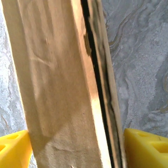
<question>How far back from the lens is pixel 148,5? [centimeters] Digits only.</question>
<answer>25.1</answer>
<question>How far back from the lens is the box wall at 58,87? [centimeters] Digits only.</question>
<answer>7.9</answer>
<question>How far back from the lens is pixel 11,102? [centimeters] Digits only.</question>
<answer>23.9</answer>
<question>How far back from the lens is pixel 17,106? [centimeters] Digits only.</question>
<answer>24.0</answer>
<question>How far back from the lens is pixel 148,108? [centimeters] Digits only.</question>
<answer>26.0</answer>
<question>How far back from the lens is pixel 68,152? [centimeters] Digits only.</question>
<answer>8.3</answer>
